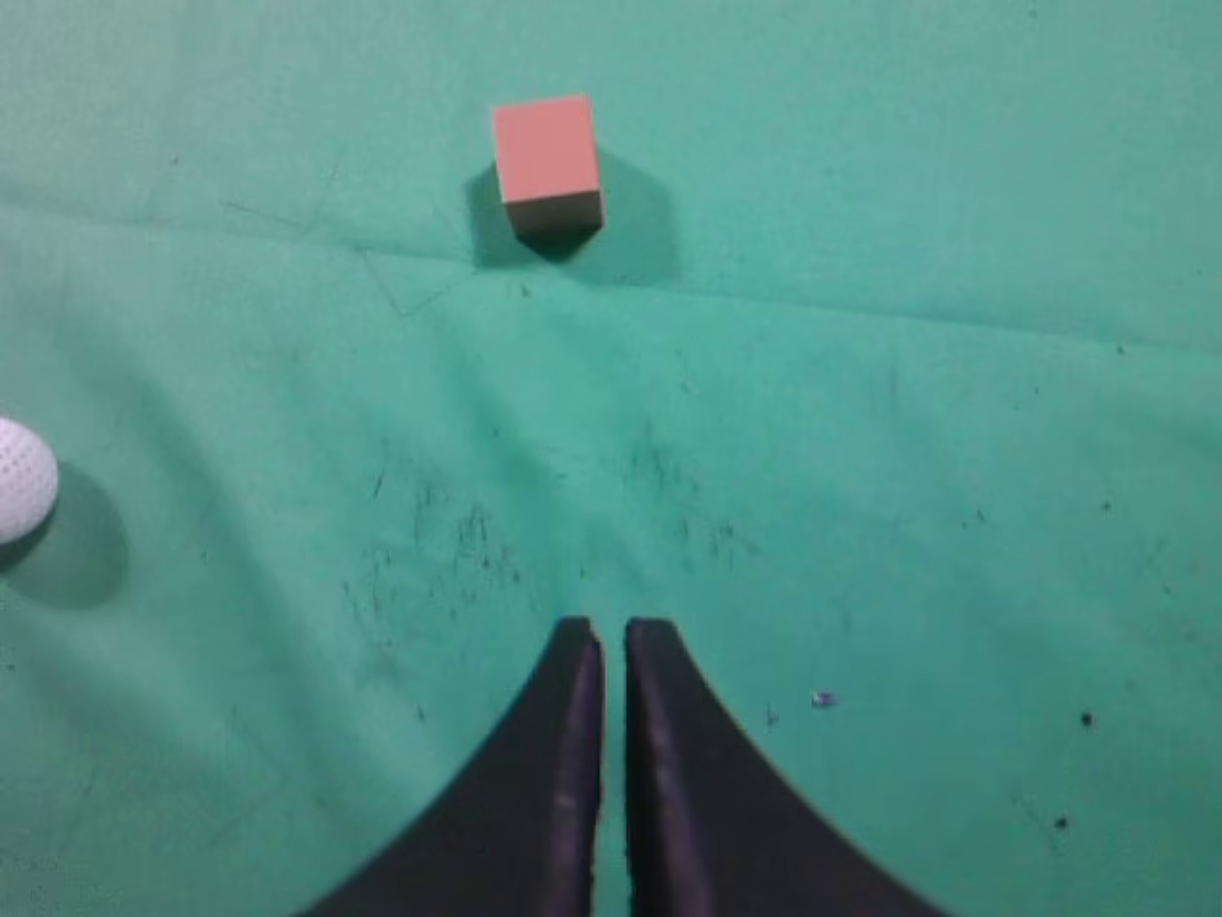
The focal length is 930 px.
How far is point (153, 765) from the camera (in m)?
0.300
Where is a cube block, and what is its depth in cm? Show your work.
Position in the image: (545, 138)
Edges: (539, 102), (556, 232)
Size in pixels = sqrt((556 - 539)**2 + (232 - 102)**2) = 131 px
Physical size ~ 4.3 cm
Distance from the camera = focal length * physical size / size in pixels = 930 * 4.3 / 131 = 30.5 cm
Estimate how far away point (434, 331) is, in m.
0.321
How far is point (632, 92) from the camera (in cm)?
33.6
